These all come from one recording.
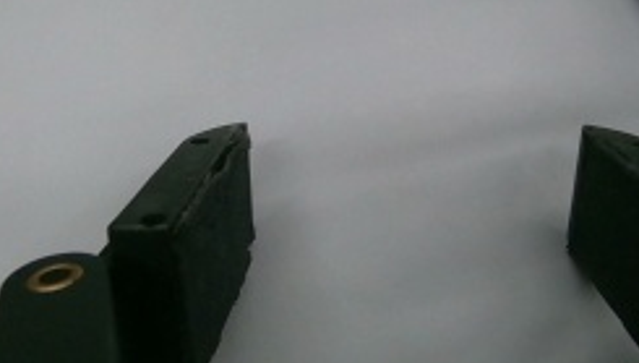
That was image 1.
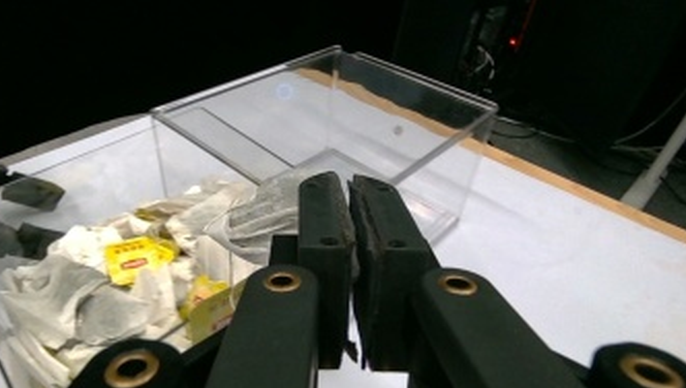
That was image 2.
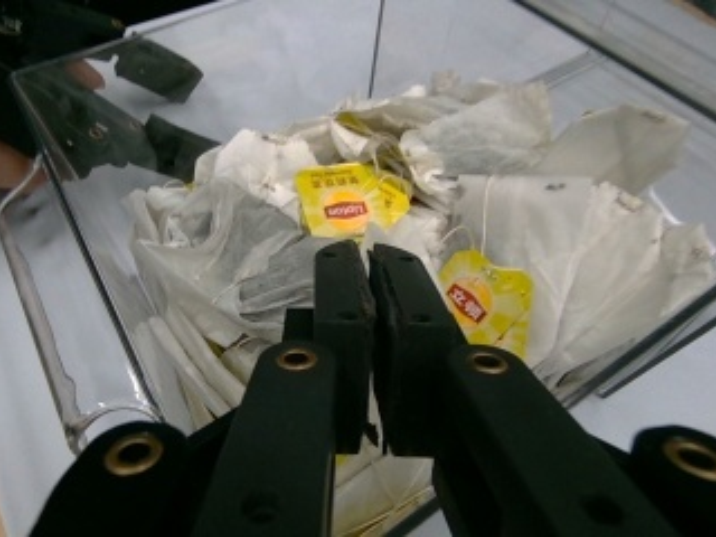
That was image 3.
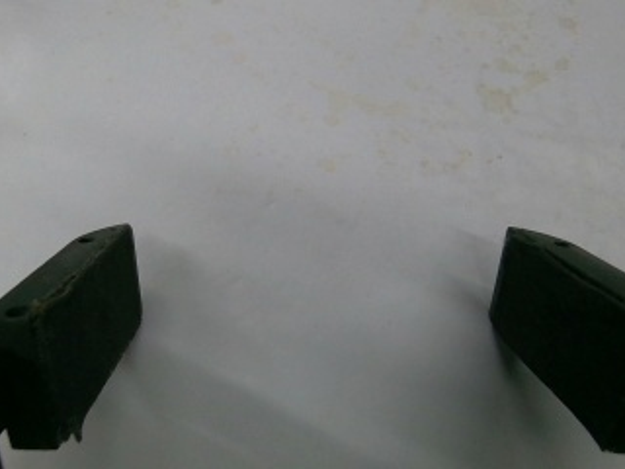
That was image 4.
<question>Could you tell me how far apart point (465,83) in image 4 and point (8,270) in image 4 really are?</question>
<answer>0.142 meters</answer>
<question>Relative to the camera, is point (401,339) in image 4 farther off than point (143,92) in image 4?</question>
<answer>no</answer>
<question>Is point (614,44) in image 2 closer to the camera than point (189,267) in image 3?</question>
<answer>no</answer>
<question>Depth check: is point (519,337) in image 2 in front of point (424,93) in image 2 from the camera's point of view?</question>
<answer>yes</answer>
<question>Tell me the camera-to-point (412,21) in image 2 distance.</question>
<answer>1.487 meters</answer>
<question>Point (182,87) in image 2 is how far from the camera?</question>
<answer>1.061 meters</answer>
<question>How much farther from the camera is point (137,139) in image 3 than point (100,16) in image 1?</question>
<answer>0.053 meters</answer>
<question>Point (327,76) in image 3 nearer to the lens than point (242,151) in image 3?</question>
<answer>no</answer>
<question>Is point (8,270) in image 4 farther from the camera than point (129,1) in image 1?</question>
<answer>no</answer>
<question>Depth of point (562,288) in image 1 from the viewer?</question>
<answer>0.095 meters</answer>
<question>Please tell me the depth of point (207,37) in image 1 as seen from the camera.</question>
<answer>0.130 meters</answer>
